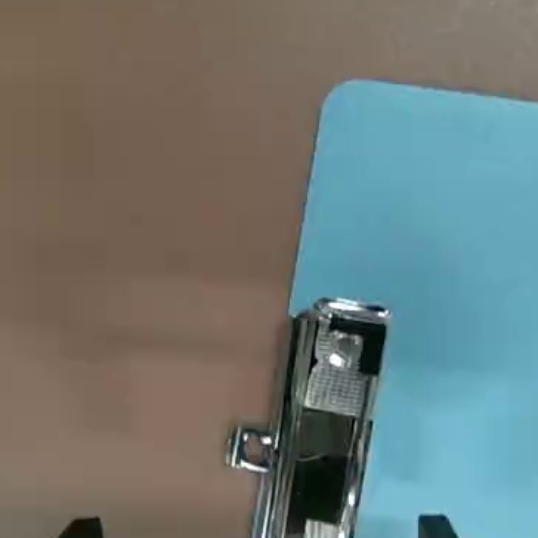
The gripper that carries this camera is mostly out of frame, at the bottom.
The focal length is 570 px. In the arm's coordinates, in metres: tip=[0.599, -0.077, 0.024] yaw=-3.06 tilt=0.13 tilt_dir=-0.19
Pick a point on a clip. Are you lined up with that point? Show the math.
Clip: at (321, 461)
Where the gripper would land: (273, 506)
Gap right in the picture ≈ 0.014 m
Gap up in the picture ≈ 0.014 m
Picture right, in the arm's axes = (cos(yaw), sin(yaw)) = (cos(-3.06), sin(-3.06)) = (-0.997, -0.082)
Picture up, in the arm's axes = (-sin(yaw), cos(yaw)) = (0.082, -0.997)
Move = gap right × picture right + gap up × picture up = 0.014 × (-0.997, -0.082) + 0.014 × (0.082, -0.997) = (-0.013, -0.015) m
Goal = tip + move = (0.599, -0.077) + (-0.013, -0.015) = (0.586, -0.092) m
Length of the move = √((-0.013)² + (-0.015)²) = 0.01985 m
Lined up (within 0.02 m)? 0.01985 < 0.02, so yes
